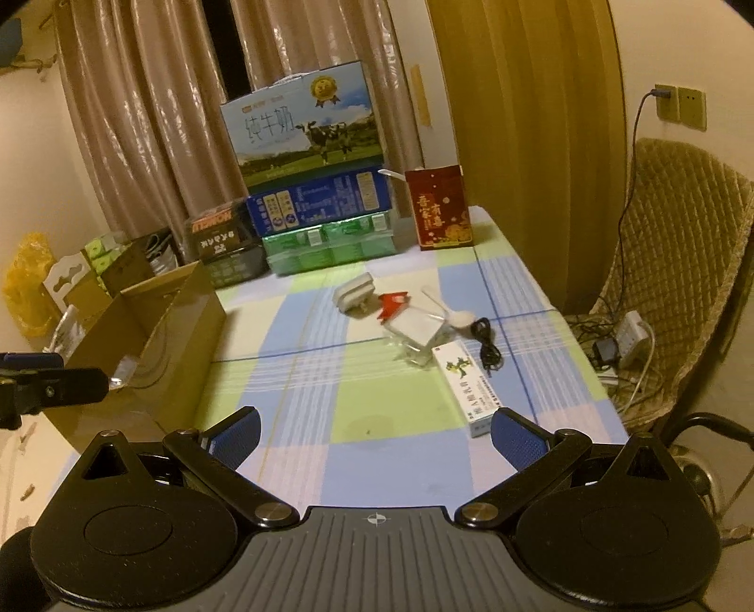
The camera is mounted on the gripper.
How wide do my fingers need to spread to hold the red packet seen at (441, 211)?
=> ~100 mm
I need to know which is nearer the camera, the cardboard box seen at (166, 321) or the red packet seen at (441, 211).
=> the cardboard box
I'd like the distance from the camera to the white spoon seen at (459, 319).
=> ~471 mm
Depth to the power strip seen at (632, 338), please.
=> ~635 mm
